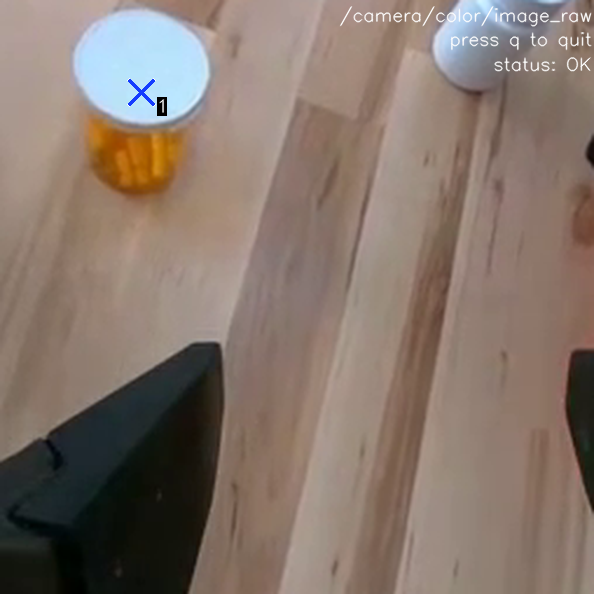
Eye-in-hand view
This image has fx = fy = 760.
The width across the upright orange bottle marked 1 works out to 3.8 cm.
